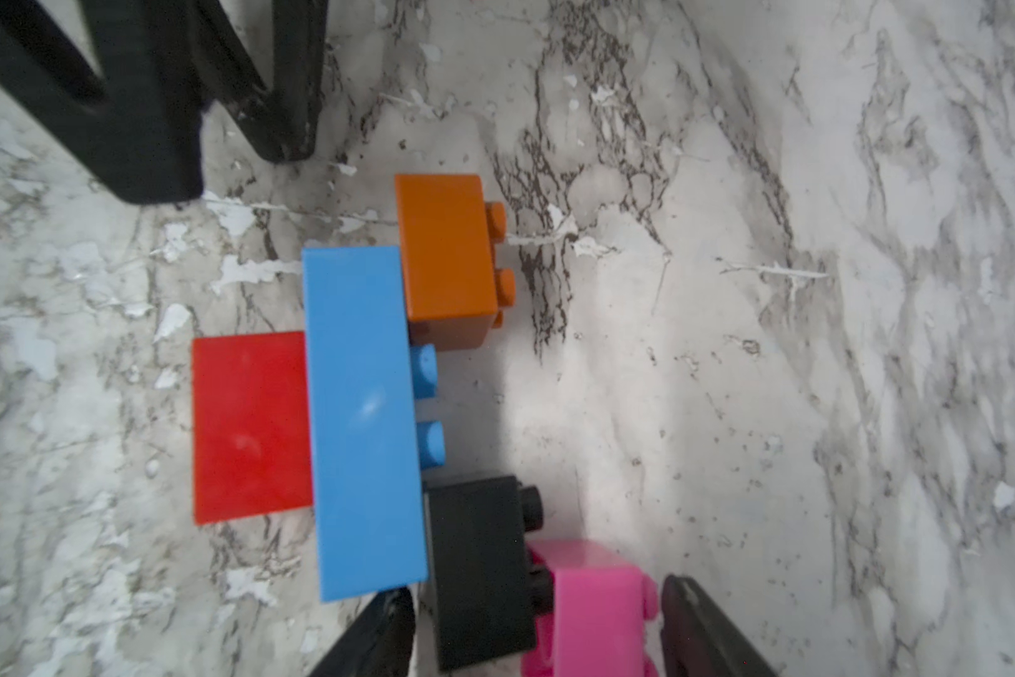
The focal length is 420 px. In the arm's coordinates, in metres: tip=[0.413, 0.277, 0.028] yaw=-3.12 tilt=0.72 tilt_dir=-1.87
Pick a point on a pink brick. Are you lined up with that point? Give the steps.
Pink brick: at (594, 632)
Going straight down, the gripper lands at: (531, 607)
Gap right in the image ≈ 0.008 m
Gap up in the image ≈ 0.001 m
Image right, in the arm's axes = (cos(yaw), sin(yaw)) = (cos(-3.12), sin(-3.12)) = (-1.000, -0.022)
Image up, in the arm's axes = (-sin(yaw), cos(yaw)) = (0.022, -1.000)
Move = gap right × image right + gap up × image up = 0.008 × (-1.000, -0.022) + 0.001 × (0.022, -1.000) = (-0.008, -0.001) m
New position = tip + move = (0.413, 0.277) + (-0.008, -0.001) = (0.405, 0.276) m
Length of the move = √((-0.008)² + (-0.001)²) = 0.008 m
Lined up (within 0.02 m)? 0.008 < 0.02, so yes
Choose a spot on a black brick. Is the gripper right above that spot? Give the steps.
Black brick: at (478, 565)
Going straight down, the gripper lands at: (531, 607)
Gap right in the image ≈ -0.015 m
Gap up in the image ≈ 0.011 m
Image right, in the arm's axes = (cos(yaw), sin(yaw)) = (cos(-3.12), sin(-3.12)) = (-1.000, -0.022)
Image up, in the arm's axes = (-sin(yaw), cos(yaw)) = (0.022, -1.000)
Move = gap right × image right + gap up × image up = -0.015 × (-1.000, -0.022) + 0.011 × (0.022, -1.000) = (0.015, -0.011) m
New position = tip + move = (0.413, 0.277) + (0.015, -0.011) = (0.428, 0.266) m
Length of the move = √(0.015² + (-0.011)²) = 0.019 m
Lined up (within 0.02 m)? 0.019 < 0.02, so yes
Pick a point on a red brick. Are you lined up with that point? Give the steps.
Red brick: at (248, 424)
Going straight down, the gripper lands at: (531, 607)
Gap right in the image ≈ -0.057 m
Gap up in the image ≈ 0.035 m
Image right, in the arm's axes = (cos(yaw), sin(yaw)) = (cos(-3.12), sin(-3.12)) = (-1.000, -0.022)
Image up, in the arm's axes = (-sin(yaw), cos(yaw)) = (0.022, -1.000)
Move = gap right × image right + gap up × image up = -0.057 × (-1.000, -0.022) + 0.035 × (0.022, -1.000) = (0.058, -0.034) m
New position = tip + move = (0.413, 0.277) + (0.058, -0.034) = (0.471, 0.243) m
Length of the move = √(0.058² + (-0.034)²) = 0.067 m
Lined up (within 0.02 m)? 0.067 ≥ 0.02, so no
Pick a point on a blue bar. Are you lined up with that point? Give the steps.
Blue bar: at (359, 417)
Going straight down, the gripper lands at: (531, 607)
Gap right in the image ≈ -0.038 m
Gap up in the image ≈ 0.038 m
Image right, in the arm's axes = (cos(yaw), sin(yaw)) = (cos(-3.12), sin(-3.12)) = (-1.000, -0.022)
Image up, in the arm's axes = (-sin(yaw), cos(yaw)) = (0.022, -1.000)
Move = gap right × image right + gap up × image up = -0.038 × (-1.000, -0.022) + 0.038 × (0.022, -1.000) = (0.039, -0.037) m
New position = tip + move = (0.413, 0.277) + (0.039, -0.037) = (0.452, 0.240) m
Length of the move = √(0.039² + (-0.037)²) = 0.054 m
Lined up (within 0.02 m)? 0.054 ≥ 0.02, so no
